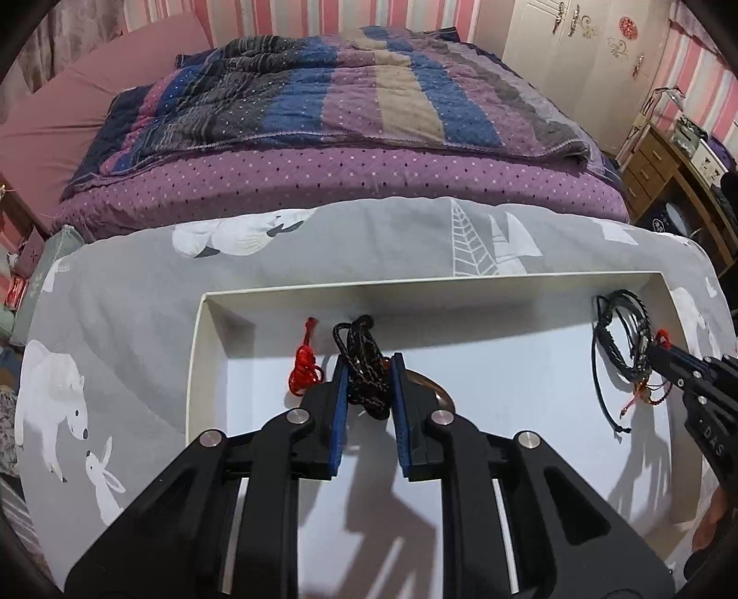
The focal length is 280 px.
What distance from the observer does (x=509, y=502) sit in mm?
51

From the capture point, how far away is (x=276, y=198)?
64.3 centimetres

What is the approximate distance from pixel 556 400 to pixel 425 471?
0.116 metres

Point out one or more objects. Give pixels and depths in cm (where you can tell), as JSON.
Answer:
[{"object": "black braided cord", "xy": [362, 364]}, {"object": "purple striped quilt", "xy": [346, 106], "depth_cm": 67.1}, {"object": "shallow white box", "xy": [323, 288], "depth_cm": 12.1}]

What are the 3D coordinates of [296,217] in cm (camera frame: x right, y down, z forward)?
(-4.6, -4.9, 17.7)

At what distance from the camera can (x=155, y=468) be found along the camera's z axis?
9.9 centimetres

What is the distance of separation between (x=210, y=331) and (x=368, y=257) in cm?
9.6

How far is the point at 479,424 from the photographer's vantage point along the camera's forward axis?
124 mm

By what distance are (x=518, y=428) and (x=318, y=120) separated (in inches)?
29.89

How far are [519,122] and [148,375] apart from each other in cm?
100.9

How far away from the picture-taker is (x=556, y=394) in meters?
0.131

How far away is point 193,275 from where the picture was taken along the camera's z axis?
153 mm

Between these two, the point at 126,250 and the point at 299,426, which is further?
the point at 126,250

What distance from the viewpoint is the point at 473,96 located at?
2.510 feet

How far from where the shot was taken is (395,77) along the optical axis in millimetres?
822

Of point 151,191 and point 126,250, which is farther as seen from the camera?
point 151,191

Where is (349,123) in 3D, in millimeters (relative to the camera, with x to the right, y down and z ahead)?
(-48, -436, 637)

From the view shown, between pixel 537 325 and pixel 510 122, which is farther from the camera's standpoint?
pixel 510 122
